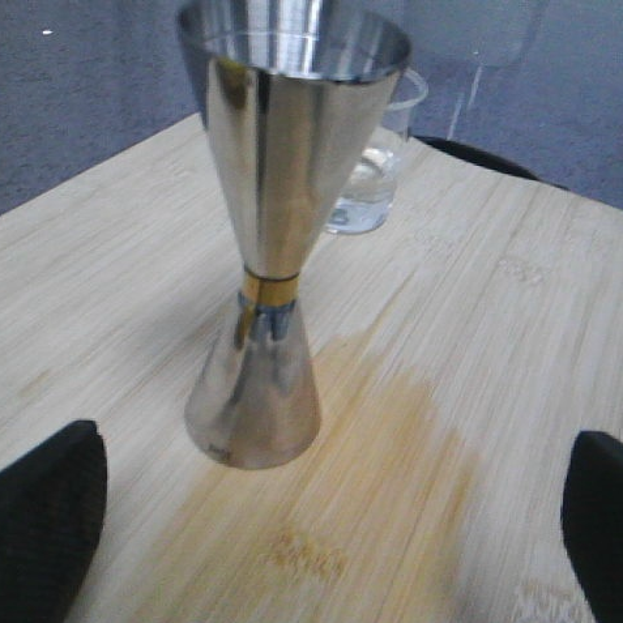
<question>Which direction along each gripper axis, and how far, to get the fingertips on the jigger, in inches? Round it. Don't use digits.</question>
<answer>Left zero inches, up three inches and forward one inch.</answer>
